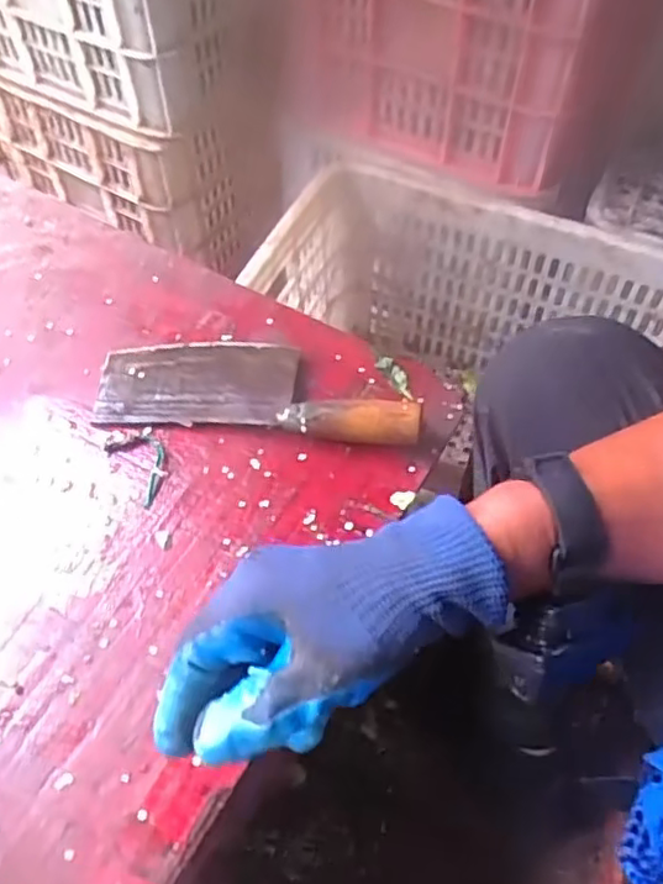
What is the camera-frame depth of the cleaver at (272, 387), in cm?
54.9
